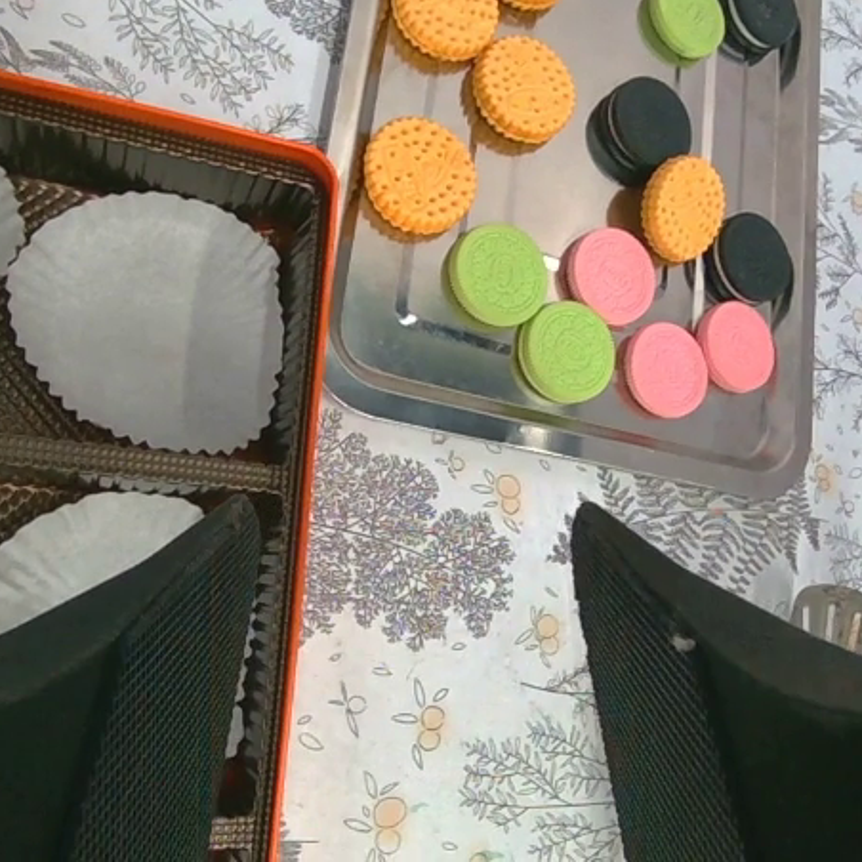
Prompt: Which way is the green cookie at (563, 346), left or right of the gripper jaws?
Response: Relative to the end effector, the green cookie at (563, 346) falls on the right.

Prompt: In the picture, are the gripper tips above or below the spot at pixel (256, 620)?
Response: The gripper tips appear above the spot at pixel (256, 620) in the picture.

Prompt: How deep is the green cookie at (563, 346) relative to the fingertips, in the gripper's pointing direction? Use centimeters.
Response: Measured along the approach axis, the fingertips are short of the green cookie at (563, 346) by 16.6 cm.

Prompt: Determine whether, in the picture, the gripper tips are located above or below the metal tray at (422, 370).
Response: In the picture, the gripper tips are below the metal tray at (422, 370).

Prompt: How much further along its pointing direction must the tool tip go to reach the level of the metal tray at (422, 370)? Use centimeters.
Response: Along the tool axis, the metal tray at (422, 370) sits beyond the tool tip by 14.6 cm.

